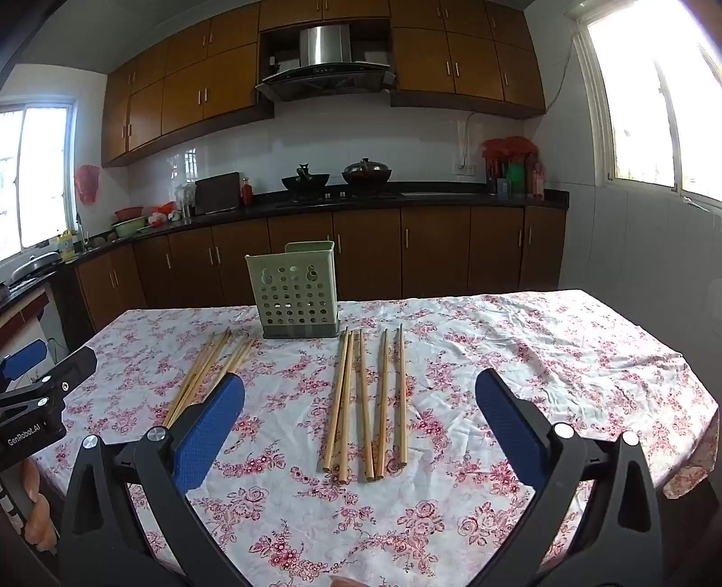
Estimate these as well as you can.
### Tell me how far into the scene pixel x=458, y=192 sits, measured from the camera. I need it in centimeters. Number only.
192.6

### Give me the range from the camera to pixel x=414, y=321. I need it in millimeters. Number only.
473

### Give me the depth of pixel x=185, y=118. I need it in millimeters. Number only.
1378

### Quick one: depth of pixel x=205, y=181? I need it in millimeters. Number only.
1846

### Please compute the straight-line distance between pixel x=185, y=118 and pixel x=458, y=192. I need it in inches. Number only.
82.6

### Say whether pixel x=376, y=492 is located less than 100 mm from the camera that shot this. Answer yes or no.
No.

